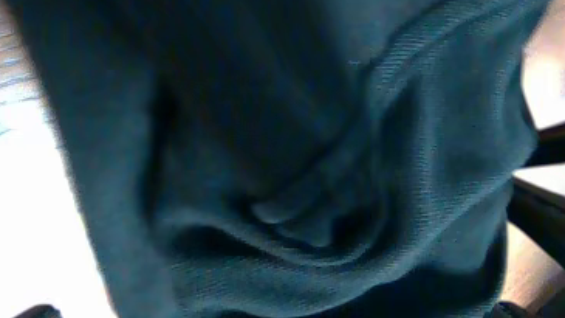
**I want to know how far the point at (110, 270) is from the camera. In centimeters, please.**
Its depth is about 14.6 cm.

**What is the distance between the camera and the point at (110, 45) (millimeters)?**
It's about 124 mm away.

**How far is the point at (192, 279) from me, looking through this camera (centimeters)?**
Somewhere near 13.2 cm.

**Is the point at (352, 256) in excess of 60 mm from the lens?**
yes

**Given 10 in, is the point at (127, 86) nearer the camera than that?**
yes

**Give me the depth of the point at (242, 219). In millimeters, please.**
Depth: 124 mm.

